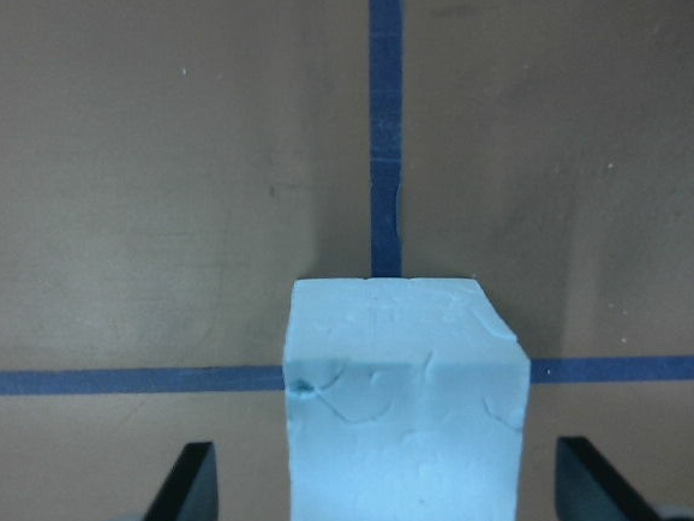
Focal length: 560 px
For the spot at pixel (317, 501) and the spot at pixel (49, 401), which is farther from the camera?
the spot at pixel (49, 401)
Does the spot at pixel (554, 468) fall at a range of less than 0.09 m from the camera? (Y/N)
N
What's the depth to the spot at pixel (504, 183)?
0.179 m
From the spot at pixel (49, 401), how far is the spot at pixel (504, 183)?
0.177 m
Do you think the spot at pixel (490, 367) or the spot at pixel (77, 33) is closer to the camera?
the spot at pixel (490, 367)
